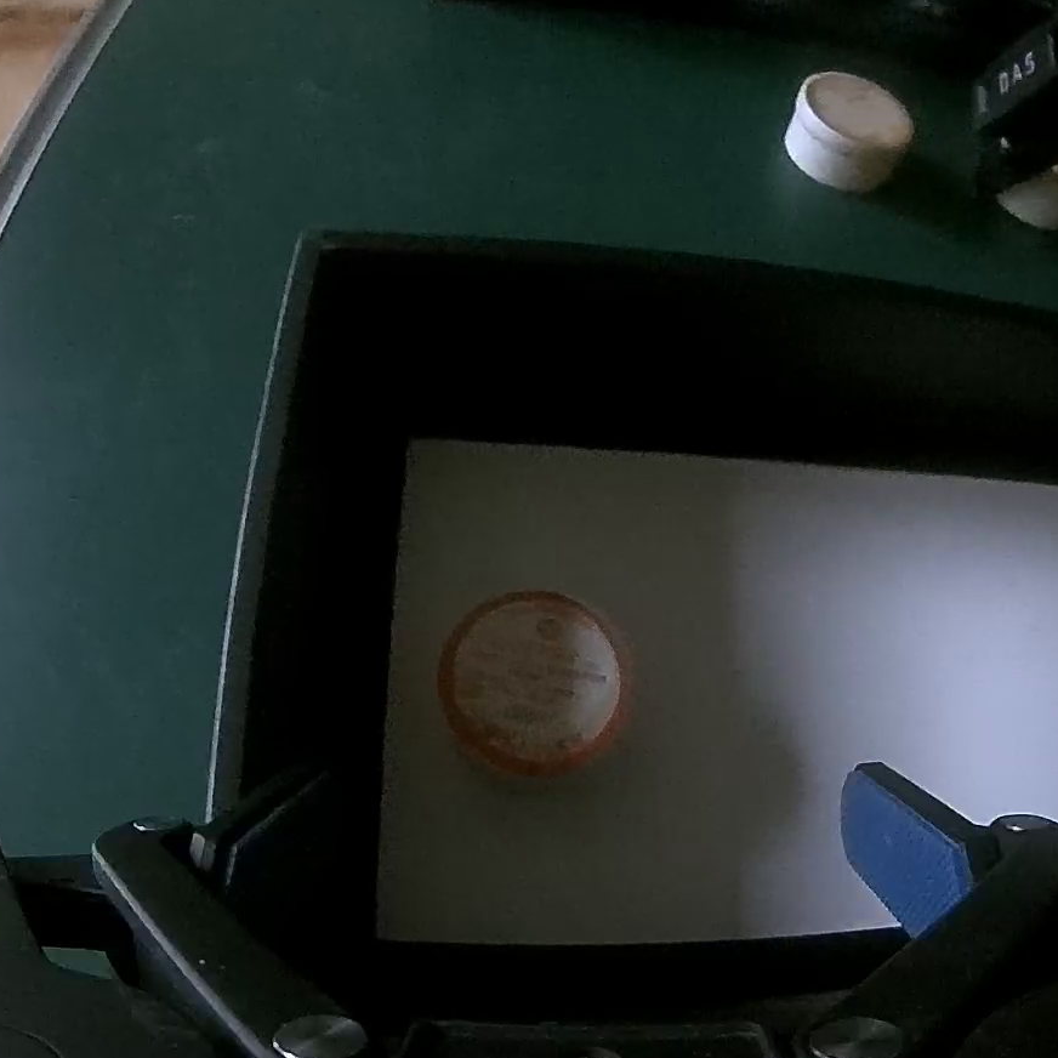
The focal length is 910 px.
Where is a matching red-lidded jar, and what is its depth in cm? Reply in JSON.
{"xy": [533, 687], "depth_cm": 17.6}
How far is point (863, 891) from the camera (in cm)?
19.2
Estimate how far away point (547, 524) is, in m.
0.22
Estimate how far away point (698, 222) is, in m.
0.26
